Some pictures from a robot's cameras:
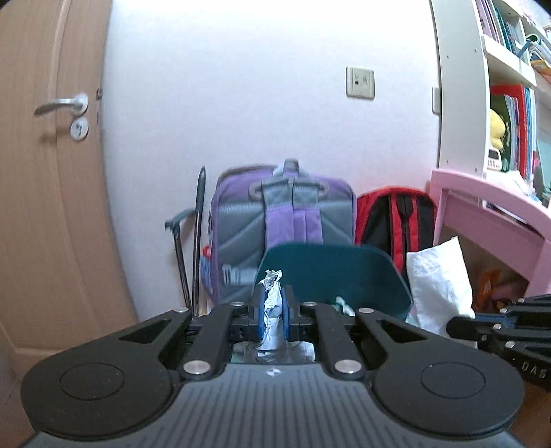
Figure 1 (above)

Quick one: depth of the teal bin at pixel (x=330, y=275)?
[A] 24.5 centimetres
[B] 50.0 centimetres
[B]

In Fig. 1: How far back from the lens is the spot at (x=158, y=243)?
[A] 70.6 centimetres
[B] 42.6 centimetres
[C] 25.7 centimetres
[A]

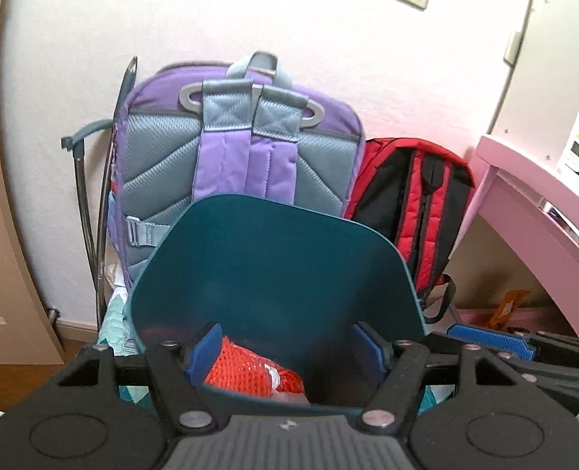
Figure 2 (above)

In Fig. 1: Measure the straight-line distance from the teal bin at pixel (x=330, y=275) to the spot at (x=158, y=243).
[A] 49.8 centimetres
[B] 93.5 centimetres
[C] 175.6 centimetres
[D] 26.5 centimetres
[A]

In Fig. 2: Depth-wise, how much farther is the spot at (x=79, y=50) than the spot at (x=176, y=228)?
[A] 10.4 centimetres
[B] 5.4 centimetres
[A]

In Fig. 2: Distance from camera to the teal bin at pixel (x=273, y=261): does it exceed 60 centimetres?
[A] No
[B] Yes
[A]

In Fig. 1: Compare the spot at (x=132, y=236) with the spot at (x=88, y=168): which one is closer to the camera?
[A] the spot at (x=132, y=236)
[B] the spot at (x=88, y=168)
[B]

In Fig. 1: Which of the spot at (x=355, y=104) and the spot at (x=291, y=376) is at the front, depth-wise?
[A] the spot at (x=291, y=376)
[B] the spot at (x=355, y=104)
[A]

